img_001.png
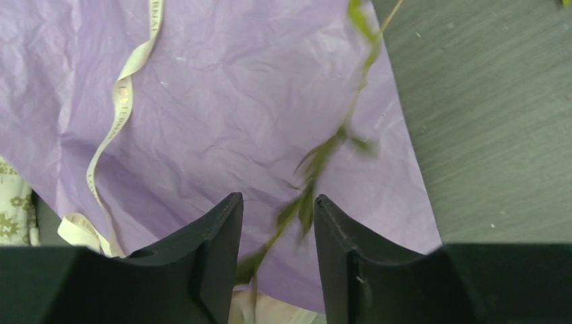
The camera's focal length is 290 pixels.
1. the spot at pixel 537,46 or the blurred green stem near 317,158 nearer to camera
the spot at pixel 537,46
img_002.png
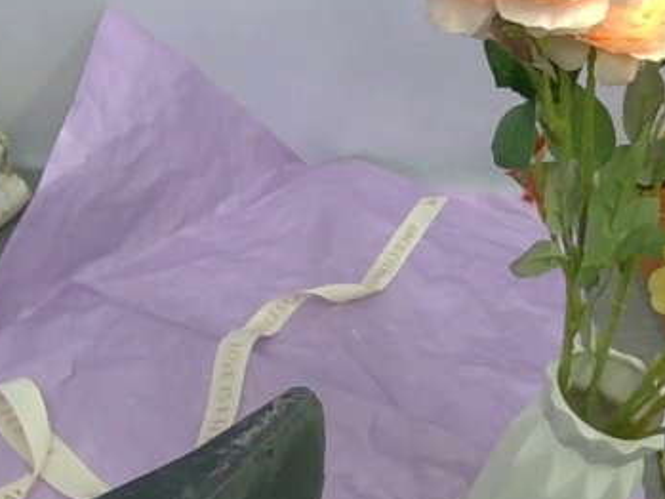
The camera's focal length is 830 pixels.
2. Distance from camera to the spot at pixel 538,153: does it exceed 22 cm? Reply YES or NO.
YES
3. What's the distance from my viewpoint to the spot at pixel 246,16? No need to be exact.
78 cm
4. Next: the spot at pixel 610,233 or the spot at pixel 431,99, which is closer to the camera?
the spot at pixel 610,233
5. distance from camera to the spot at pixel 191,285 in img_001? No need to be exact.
7 cm
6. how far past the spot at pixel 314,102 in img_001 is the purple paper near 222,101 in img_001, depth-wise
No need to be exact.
5 cm
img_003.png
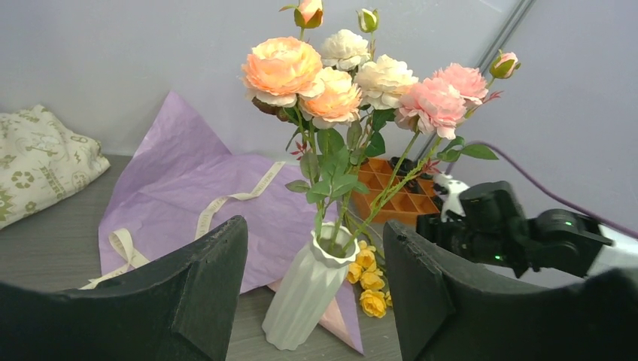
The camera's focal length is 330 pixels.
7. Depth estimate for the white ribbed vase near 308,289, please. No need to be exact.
45 cm
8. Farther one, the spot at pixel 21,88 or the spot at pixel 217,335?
the spot at pixel 21,88
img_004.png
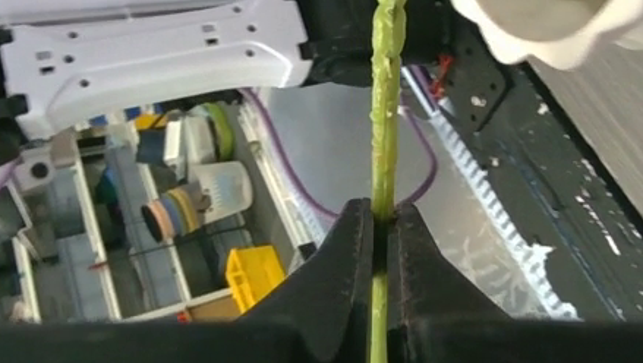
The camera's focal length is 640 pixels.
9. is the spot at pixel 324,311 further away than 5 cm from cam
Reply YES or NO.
YES
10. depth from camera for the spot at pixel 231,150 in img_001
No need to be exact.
31 cm
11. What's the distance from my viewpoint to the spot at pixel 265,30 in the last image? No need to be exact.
46 cm
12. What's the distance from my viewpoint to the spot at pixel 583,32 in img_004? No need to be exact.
12 cm
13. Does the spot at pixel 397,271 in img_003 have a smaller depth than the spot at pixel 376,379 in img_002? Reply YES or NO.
YES
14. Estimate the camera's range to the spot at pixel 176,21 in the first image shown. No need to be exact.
32 cm
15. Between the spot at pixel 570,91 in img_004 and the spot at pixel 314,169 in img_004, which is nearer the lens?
the spot at pixel 570,91 in img_004
